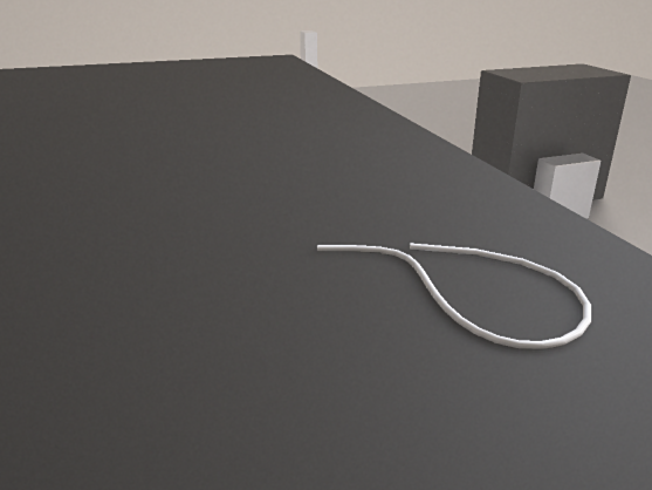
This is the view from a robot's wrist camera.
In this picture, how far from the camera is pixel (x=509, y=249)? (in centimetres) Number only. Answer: 54.6
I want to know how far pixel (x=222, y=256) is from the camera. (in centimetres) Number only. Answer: 53.7
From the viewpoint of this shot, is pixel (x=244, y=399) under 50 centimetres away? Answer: yes
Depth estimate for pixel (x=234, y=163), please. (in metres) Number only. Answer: 0.774
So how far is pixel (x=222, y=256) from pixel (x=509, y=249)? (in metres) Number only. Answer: 0.274
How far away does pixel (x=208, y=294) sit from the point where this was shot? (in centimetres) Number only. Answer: 47.7
